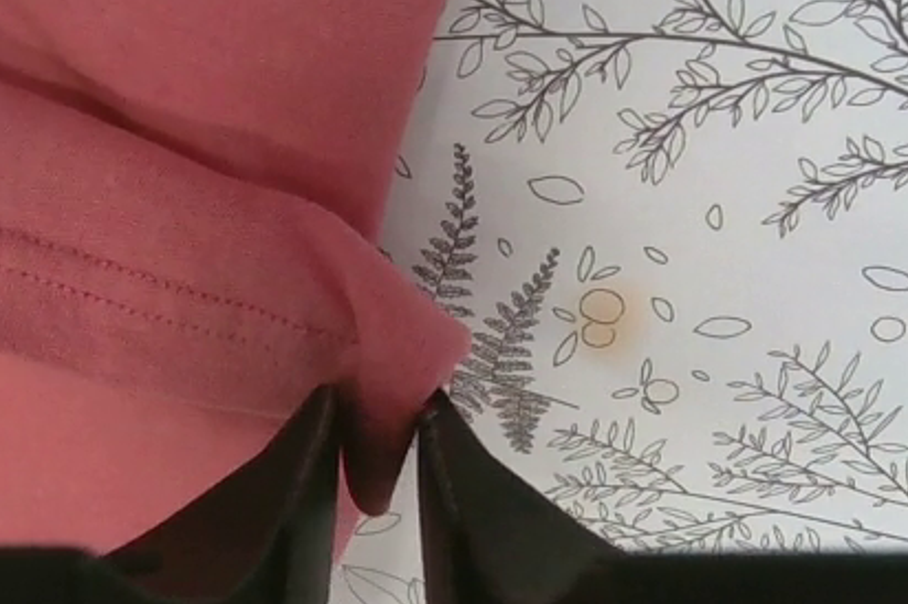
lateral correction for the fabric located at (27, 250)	Left 56 mm
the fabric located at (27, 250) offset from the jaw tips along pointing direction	13 mm
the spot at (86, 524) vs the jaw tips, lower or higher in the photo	Lower
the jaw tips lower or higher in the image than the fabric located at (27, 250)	Lower
